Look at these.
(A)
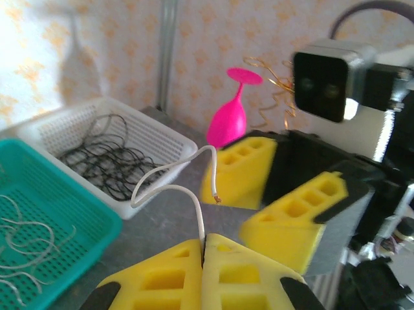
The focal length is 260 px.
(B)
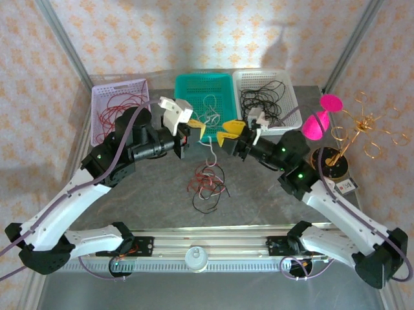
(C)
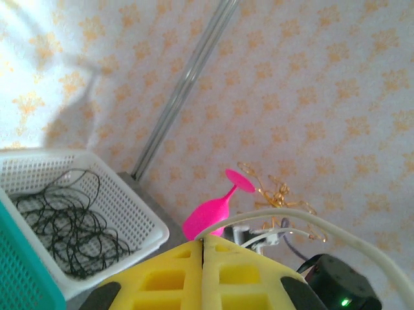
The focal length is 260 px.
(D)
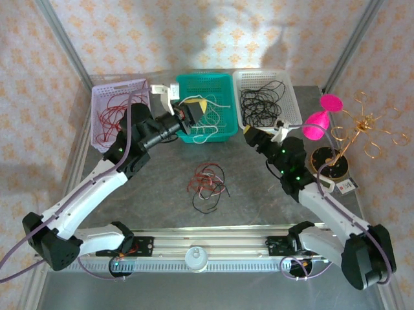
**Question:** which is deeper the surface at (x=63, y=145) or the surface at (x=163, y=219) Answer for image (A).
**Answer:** The surface at (x=63, y=145)

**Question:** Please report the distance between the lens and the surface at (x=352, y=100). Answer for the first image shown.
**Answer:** 141 millimetres

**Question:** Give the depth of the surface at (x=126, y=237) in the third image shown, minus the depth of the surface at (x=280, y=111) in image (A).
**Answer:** -110 millimetres

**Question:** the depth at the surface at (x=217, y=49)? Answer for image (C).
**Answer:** 777 millimetres

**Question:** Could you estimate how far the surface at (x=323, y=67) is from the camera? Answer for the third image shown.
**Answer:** 638 millimetres

